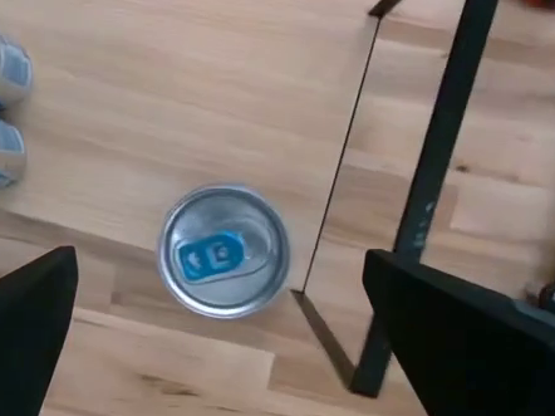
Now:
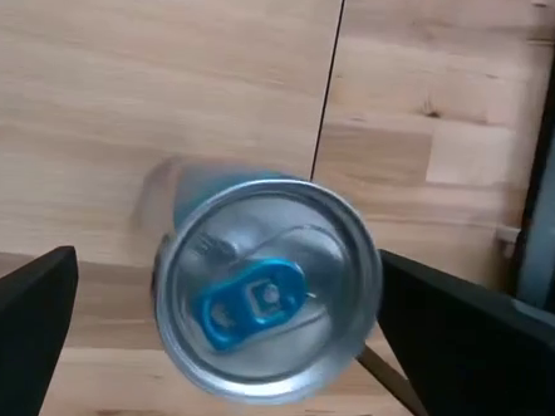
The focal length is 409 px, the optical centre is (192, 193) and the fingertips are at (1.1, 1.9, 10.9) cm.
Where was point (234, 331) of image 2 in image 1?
[200, 270]
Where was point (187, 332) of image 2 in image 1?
[175, 269]
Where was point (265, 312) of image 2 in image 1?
[219, 262]
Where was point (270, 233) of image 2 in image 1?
[230, 213]
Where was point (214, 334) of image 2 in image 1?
[188, 271]
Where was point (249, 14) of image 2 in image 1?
[286, 78]
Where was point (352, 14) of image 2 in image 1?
[385, 79]
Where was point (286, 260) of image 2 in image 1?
[234, 234]
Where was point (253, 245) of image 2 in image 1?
[219, 219]
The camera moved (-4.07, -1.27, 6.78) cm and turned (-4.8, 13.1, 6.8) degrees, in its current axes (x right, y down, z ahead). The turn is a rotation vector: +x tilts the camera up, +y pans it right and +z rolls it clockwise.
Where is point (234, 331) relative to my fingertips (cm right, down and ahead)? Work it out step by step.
Same point in image 1: (200, 270)
Lens distortion: small
With the camera's turn undone = (200, 270) rotated by (4.8, -13.1, -6.8) degrees = (113, 240)
Shift in x = 113 - 234 = -121 px
Pixels from centre = 113 - 192 = -79 px
Depth = (focal length × move right - pixels from centre × move ahead) / shift = (409 × (-4.07) - (-79) × 6.78) / (-121) = (-1664.63 - (-535.62)) / (-121) = -1129.01 / (-121) = 9.3 cm
Right of the camera = (x - centre x) × depth / focal length = (234 - 192) × 9.3 / 409 = 1.0 cm
Down from the camera = (y - centre y) × depth / focal length = (331 - 193) × 9.3 / 409 = 3.1 cm
From the fingertips = (right, down, depth) - fingertips = (1.0, 3.1, 9.3) - (1.1, 1.9, 10.9) = (-0.1, 1.2, -1.6) cm
Is that point where the fingertips would close? yes
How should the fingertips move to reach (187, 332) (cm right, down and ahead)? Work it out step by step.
Same point in image 1: (175, 269)
Lens distortion: small
With the camera's turn undone = (175, 269) rotated by (4.8, -13.1, -6.8) degrees = (87, 243)
Shift in x = 87 - 187 = -100 px
Pixels from centre = 87 - 192 = -105 px
Depth = (focal length × move right - pixels from centre × move ahead) / shift = (409 × (-4.07) - (-105) × 6.78) / (-100) = (-1664.63 - (-711.9)) / (-100) = -952.73 / (-100) = 9.5 cm
Right of the camera = (x - centre x) × depth / focal length = (187 - 192) × 9.5 / 409 = -0.1 cm
Down from the camera = (y - centre y) × depth / focal length = (332 - 193) × 9.5 / 409 = 3.2 cm
From the fingertips = (right, down, depth) - fingertips = (-0.1, 3.2, 9.5) - (1.1, 1.9, 10.9) = (-1.2, 1.3, -1.4) cm
Is that point where the fingertips would close? yes
